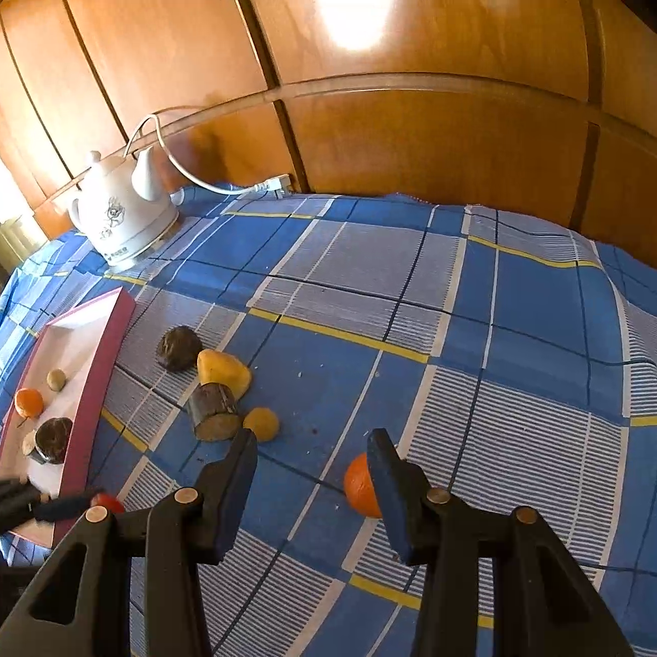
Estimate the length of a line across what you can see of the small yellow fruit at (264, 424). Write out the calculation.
True span ~ 2.3 cm
Edges: (250, 411), (275, 435)
Apparent span = sqrt((275 - 250)**2 + (435 - 411)**2) = 35 px
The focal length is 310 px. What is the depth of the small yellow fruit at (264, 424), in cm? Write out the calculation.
Distance = focal length * true span / apparent span = 310 * 2.3 / 35 = 20.4 cm
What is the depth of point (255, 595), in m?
0.144
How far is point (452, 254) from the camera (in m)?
0.268
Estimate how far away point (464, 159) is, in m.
0.280
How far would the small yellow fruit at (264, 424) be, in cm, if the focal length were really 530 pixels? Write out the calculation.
Distance = focal length * true span / apparent span = 530 * 2.3 / 35 = 34.8 cm
